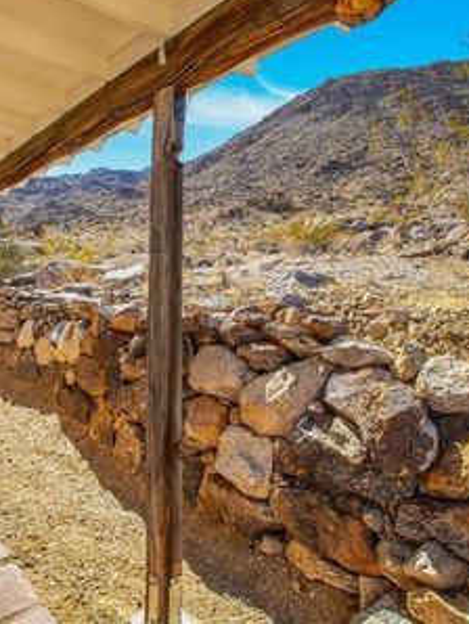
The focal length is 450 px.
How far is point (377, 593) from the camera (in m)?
1.990
